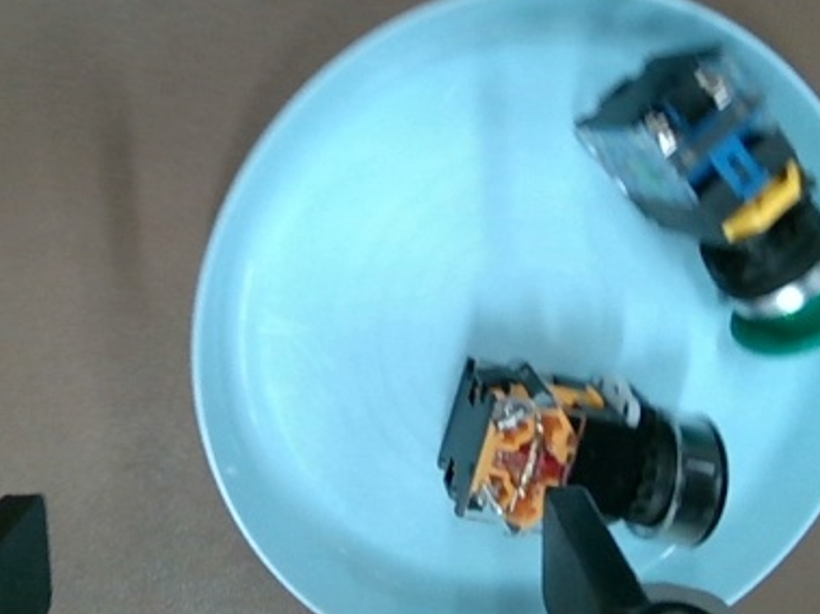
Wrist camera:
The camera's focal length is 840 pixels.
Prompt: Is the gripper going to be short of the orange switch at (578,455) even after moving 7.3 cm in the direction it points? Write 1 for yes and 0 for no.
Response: 0

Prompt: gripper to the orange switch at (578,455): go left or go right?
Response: Right.

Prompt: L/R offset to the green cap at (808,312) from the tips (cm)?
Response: 13 cm to the right.

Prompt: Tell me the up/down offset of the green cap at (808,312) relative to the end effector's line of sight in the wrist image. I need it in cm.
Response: 3 cm up.

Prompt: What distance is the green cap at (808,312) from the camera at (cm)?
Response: 21 cm.

